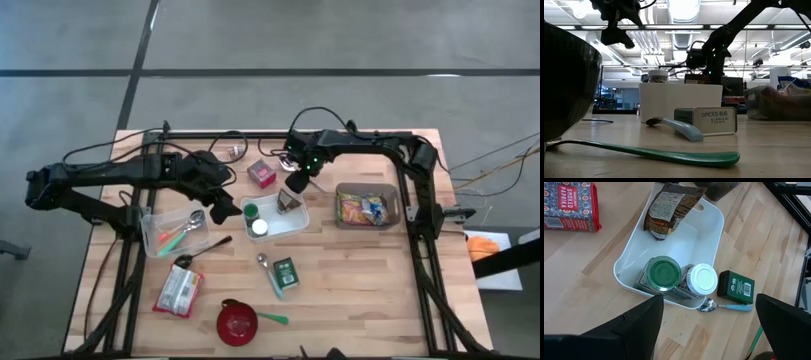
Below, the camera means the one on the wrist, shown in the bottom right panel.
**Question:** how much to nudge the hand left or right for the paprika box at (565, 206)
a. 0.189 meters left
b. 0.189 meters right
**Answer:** a.

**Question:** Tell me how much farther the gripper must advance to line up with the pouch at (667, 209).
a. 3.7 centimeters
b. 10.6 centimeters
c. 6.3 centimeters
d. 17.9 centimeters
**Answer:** d.

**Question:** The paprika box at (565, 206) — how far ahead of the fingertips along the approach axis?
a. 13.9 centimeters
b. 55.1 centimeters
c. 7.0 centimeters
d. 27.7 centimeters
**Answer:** a.

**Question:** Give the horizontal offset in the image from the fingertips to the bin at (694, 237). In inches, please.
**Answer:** 0.5 inches left.

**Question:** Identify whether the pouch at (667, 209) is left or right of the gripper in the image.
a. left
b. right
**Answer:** a.

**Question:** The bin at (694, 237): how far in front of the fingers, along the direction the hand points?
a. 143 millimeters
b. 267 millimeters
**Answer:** b.

